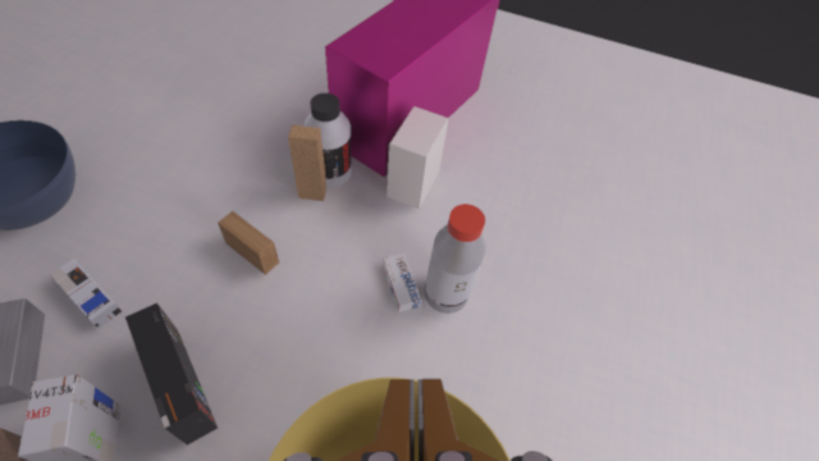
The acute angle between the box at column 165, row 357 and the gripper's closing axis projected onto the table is 58 degrees.
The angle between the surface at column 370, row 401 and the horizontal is 90 degrees.
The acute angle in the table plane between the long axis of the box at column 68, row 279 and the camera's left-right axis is 40 degrees.
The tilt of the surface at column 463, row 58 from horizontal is 90 degrees.
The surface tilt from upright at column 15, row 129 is 8 degrees.
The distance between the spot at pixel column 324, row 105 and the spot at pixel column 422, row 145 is 0.108 m.
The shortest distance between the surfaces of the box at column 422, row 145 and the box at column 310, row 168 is 0.070 m.
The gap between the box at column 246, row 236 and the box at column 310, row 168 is 0.073 m.
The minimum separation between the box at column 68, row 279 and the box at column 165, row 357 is 0.047 m.
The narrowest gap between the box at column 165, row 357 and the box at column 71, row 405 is 0.037 m.
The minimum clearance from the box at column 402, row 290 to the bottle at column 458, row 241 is 0.007 m.
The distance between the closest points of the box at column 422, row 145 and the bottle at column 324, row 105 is 0.052 m.
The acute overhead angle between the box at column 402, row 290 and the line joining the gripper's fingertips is 72 degrees.
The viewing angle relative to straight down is 35 degrees.
